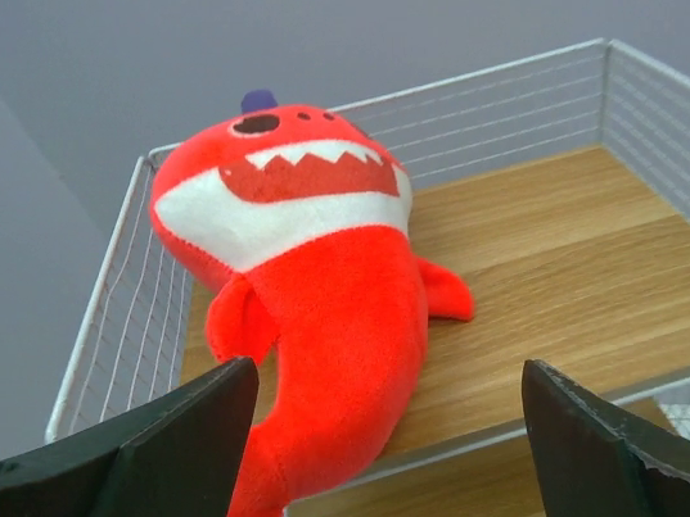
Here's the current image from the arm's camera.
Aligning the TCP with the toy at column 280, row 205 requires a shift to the left.
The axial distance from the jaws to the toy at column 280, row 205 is 8.5 centimeters.
